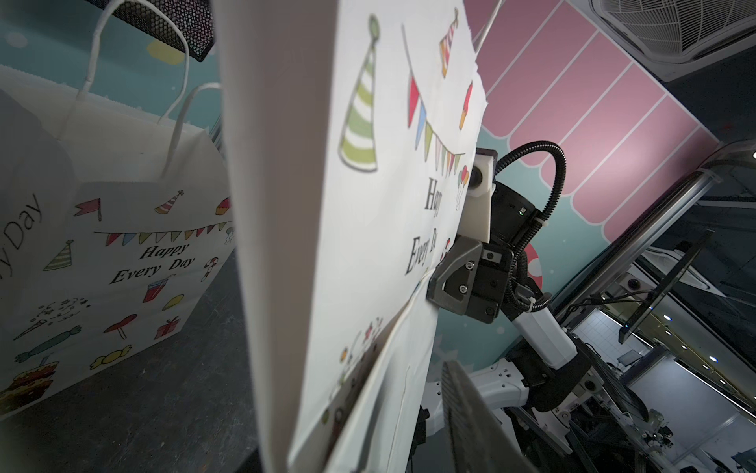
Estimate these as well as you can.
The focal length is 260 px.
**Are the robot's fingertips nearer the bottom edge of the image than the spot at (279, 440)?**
no

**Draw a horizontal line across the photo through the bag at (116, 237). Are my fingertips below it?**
yes

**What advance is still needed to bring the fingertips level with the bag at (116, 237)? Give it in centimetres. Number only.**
14

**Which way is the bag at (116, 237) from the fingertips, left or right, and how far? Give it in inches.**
9 left

